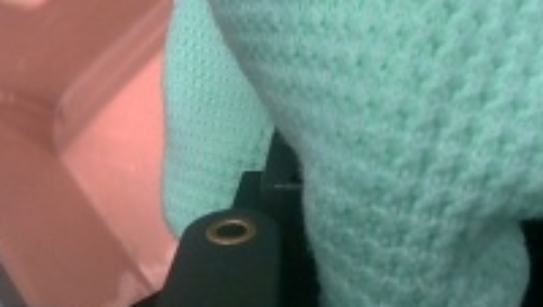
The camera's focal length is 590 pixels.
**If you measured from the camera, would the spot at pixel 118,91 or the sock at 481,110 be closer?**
the sock at 481,110

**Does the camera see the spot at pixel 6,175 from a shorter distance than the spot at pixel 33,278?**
nope

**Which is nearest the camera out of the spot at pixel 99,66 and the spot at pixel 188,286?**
the spot at pixel 188,286

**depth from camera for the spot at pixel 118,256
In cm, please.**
27.8 centimetres

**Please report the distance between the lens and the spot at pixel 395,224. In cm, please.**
6.9 centimetres

